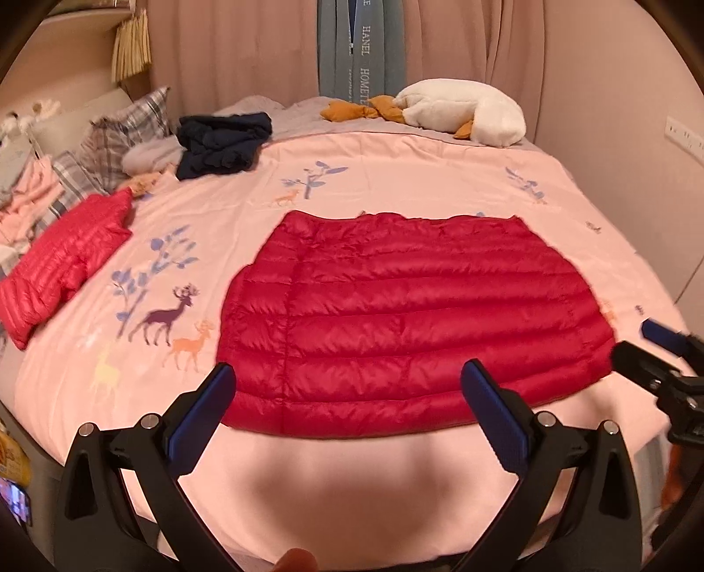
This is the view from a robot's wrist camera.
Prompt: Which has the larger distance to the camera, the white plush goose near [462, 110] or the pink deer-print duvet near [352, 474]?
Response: the white plush goose

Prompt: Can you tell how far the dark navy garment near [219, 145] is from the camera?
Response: 0.616 m

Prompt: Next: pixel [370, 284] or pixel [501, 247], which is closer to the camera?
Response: pixel [370, 284]

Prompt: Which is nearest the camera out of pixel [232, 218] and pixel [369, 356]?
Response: pixel [369, 356]

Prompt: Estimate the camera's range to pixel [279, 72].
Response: 1.050 m

